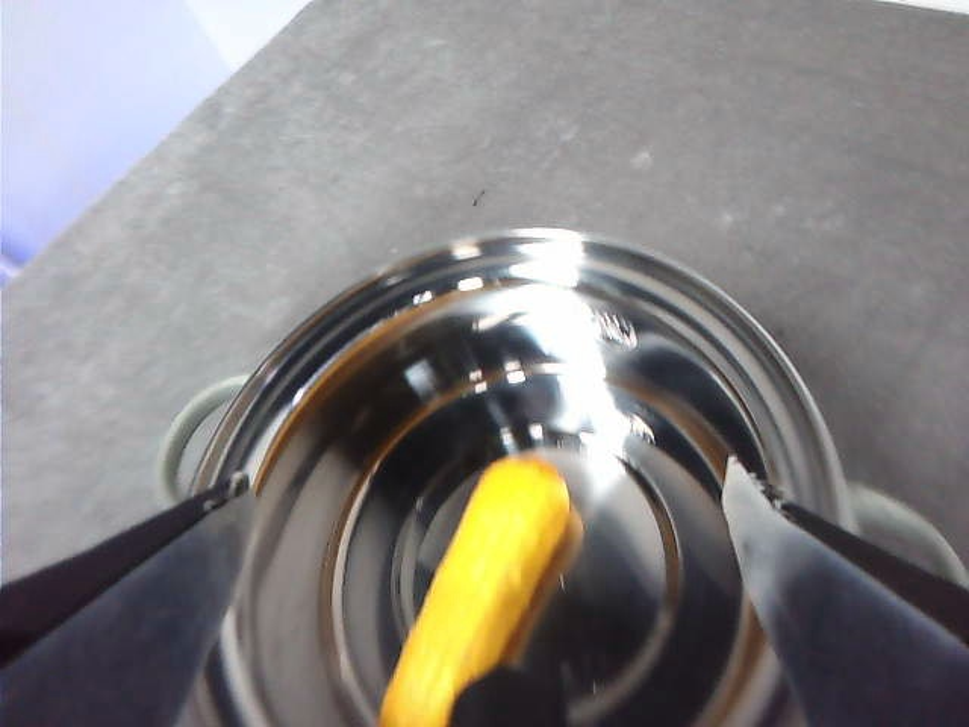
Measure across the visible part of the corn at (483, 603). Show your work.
Actual size ~ 5.0 cm
Opposite edges: (431, 579), (532, 626)
Size in the image = sqrt((532 - 431)**2 + (626 - 579)**2) = 111 px
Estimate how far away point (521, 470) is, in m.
0.297
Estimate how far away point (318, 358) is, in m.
0.294
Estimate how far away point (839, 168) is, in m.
0.432
